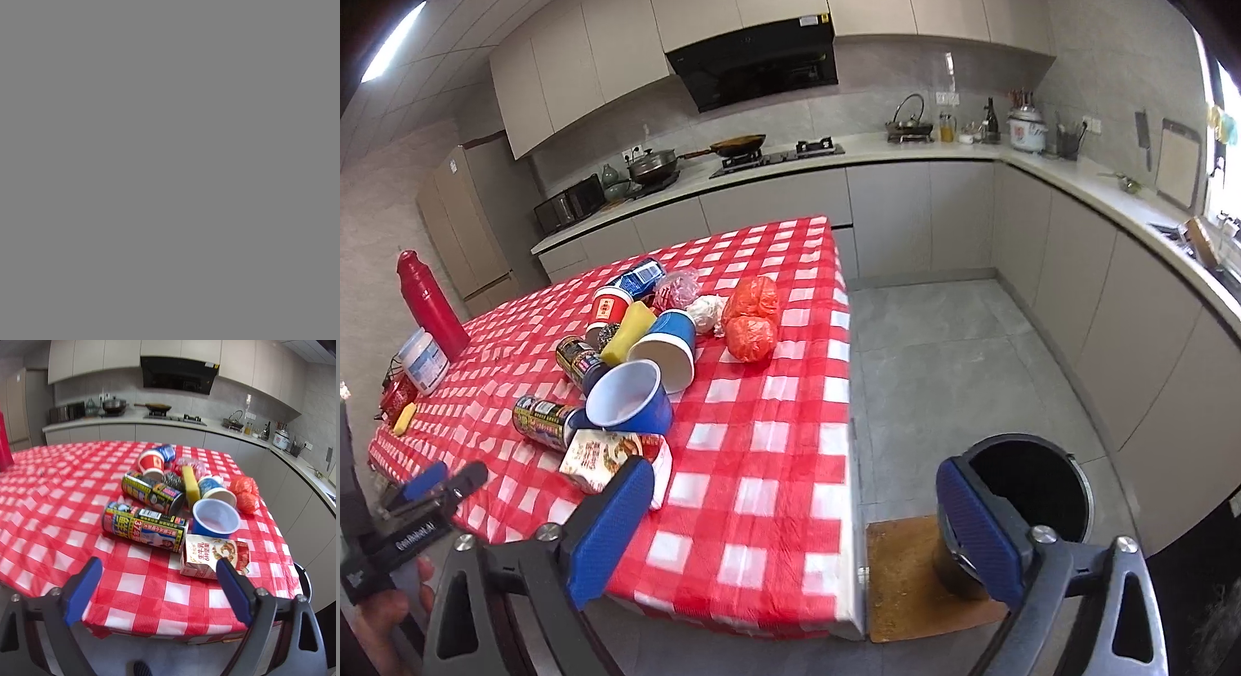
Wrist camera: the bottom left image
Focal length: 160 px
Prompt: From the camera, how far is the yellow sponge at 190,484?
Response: approx. 29.7 centimeters

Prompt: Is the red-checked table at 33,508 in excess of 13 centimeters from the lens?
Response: yes

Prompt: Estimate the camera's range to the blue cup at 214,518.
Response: approx. 28.3 centimeters

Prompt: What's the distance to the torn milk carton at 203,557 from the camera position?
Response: approx. 21.1 centimeters

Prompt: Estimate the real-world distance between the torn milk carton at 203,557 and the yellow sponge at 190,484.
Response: approx. 14.3 centimeters

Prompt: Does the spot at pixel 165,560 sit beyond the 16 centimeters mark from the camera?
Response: yes

